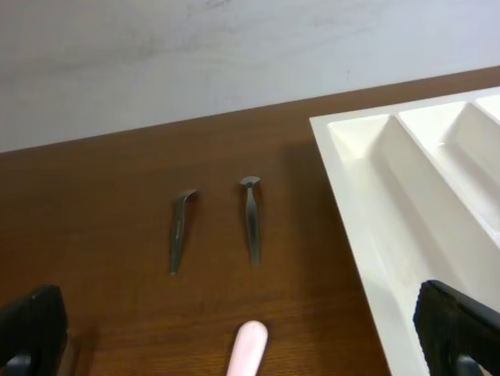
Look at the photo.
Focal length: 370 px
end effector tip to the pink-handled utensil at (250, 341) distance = 0.18 m.
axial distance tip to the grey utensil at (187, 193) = 0.30 m.
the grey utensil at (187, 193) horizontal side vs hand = Left.
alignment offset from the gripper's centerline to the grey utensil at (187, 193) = Left 0.06 m, down 0.14 m.
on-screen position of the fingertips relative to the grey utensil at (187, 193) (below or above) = Below.
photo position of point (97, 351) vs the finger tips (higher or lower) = Lower.
